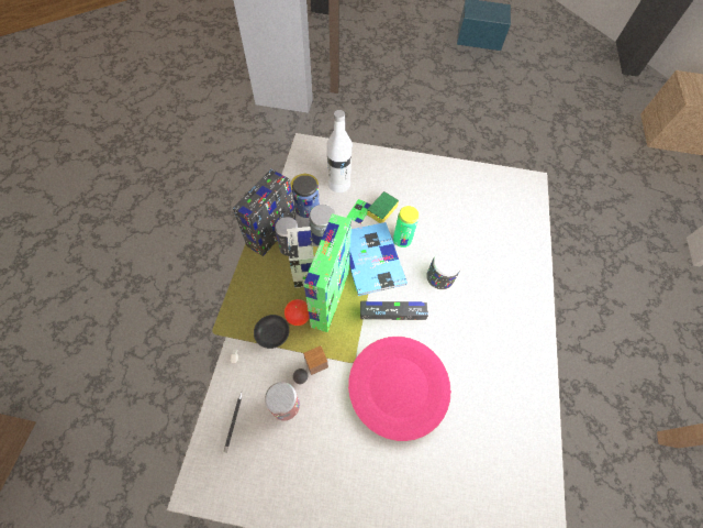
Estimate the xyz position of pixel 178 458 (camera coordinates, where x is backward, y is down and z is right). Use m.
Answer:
(-1.732, 0.805, -0.718)

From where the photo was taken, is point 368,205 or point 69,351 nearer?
point 368,205

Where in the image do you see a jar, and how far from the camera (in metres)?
[405, 226], 1.198 metres

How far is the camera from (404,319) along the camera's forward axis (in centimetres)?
118.8

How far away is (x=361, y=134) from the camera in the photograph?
263.8 cm

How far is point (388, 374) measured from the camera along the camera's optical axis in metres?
1.114

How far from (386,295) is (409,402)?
30.7 cm

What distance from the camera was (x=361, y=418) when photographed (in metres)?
1.046

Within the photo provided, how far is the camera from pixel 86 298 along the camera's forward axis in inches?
80.93

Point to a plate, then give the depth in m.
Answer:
(400, 388), 1.097 m

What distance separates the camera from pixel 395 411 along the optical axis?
3.508 feet

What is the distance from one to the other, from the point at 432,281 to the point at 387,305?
0.157 meters

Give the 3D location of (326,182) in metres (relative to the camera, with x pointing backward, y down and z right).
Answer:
(-1.424, -0.279, -0.084)

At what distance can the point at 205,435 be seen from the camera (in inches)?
40.69

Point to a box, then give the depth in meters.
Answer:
(300, 253), 1.096 meters

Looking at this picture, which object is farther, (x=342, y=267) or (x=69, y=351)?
(x=69, y=351)

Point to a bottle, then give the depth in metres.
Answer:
[338, 155], 1.248 metres

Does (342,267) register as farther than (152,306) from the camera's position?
No

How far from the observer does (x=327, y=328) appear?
1.142 meters

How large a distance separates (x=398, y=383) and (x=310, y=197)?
59.3cm

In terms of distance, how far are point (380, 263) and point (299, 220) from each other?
30.4 cm
